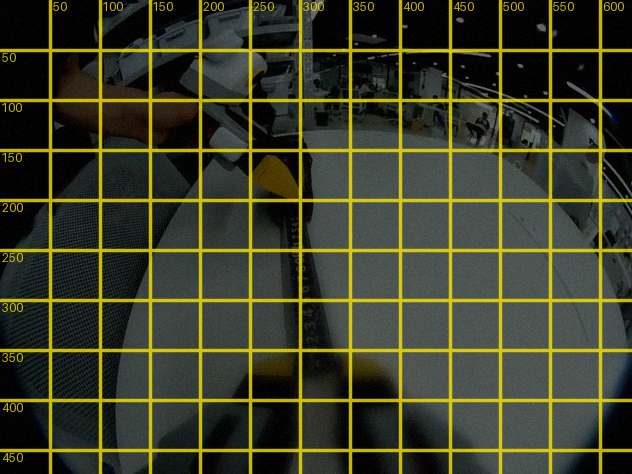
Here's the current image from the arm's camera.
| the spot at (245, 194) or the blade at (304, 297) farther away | The spot at (245, 194) |
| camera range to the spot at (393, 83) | 145.4 inches |
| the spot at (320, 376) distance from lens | 4.6 inches |
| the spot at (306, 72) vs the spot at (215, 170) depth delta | 13.9 inches |
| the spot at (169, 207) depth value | 10.7 inches |
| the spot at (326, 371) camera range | 4.0 inches |
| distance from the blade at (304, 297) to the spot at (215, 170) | 13.4 inches |
